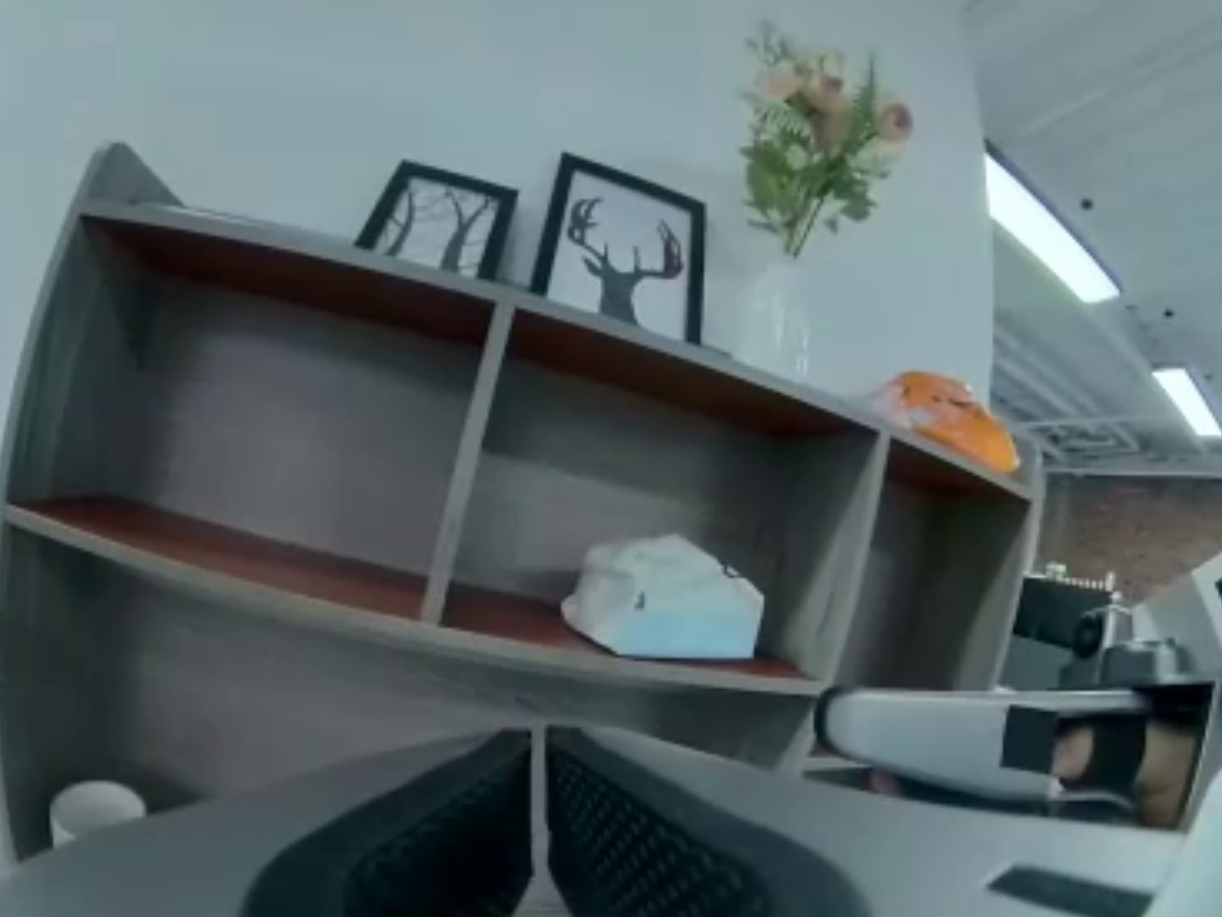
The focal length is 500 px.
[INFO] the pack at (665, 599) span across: 8.9 centimeters
